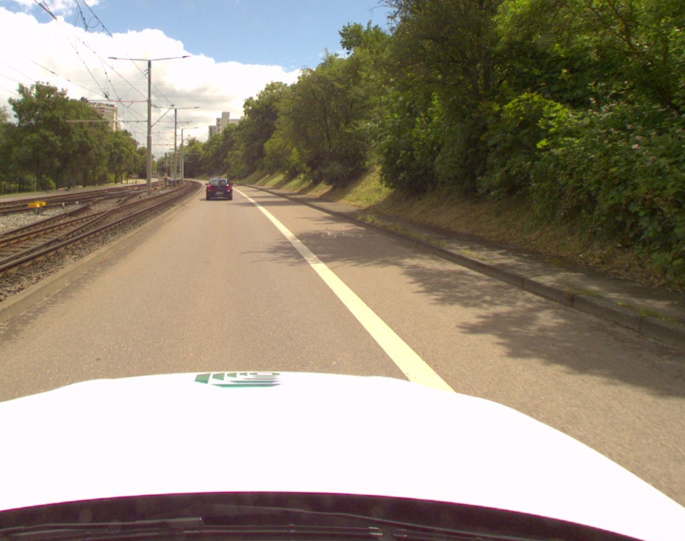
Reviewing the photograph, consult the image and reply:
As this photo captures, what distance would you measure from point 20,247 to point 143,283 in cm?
532

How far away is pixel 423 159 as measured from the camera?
54.4 feet

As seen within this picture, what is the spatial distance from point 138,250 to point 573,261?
7791mm

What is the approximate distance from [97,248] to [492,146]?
391 inches

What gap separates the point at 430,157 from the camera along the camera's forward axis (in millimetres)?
16357

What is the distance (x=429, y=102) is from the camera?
1772 cm

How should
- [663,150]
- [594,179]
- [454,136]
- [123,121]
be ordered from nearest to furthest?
[663,150] → [594,179] → [454,136] → [123,121]

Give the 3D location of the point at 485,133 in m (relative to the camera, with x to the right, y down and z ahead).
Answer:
(3.01, -2.99, 12.06)

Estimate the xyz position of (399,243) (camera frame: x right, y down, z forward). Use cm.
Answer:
(113, -63, 1223)

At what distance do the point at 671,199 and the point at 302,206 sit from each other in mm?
19214

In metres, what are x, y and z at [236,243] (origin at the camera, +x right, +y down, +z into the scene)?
(-2.47, -0.57, 11.90)

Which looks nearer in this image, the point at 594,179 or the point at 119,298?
the point at 119,298

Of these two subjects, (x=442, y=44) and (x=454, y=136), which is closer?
(x=442, y=44)

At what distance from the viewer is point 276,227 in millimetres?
15609

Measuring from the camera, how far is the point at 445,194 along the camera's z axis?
1706 centimetres

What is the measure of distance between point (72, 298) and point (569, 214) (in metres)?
8.81

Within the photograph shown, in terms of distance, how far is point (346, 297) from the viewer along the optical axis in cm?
692

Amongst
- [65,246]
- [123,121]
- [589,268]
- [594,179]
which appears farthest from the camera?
[123,121]

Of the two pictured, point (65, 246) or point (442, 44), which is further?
point (442, 44)

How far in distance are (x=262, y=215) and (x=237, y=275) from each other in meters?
12.0

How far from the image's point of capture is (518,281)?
792cm

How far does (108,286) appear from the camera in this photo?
23.3ft

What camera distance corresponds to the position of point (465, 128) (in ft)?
47.3
